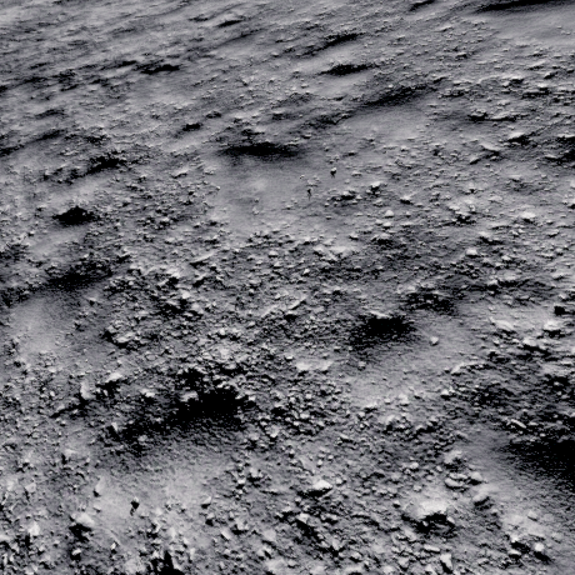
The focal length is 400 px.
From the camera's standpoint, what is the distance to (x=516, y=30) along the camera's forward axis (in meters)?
4.94

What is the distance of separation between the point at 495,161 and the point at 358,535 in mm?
3141

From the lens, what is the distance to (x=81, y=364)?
3295mm

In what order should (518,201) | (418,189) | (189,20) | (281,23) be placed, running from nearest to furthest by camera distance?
(518,201) → (418,189) → (281,23) → (189,20)

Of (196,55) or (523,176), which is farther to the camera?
(196,55)

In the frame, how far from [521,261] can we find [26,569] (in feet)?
12.5

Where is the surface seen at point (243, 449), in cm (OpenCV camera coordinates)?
(-30, 101, 262)

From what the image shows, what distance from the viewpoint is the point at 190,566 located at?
2.31 metres

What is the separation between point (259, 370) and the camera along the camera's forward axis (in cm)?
292

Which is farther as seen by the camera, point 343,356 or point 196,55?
point 196,55

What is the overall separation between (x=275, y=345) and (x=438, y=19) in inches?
215

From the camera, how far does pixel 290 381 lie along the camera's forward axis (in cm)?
283

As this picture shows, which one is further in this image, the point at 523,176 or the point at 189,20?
the point at 189,20

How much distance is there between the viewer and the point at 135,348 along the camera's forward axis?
328cm

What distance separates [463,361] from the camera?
268 centimetres

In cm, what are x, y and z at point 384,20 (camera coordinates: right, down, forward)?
(149, -416, 605)

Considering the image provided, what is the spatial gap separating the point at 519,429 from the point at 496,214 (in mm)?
1670

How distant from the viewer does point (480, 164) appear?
3682 mm

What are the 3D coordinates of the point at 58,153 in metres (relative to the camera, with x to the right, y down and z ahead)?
(-3.74, -2.18, 5.96)

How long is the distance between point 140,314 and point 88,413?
2.92 feet

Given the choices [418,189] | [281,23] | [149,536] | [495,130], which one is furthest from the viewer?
[281,23]

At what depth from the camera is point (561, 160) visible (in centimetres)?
350

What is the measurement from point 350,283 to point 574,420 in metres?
1.51
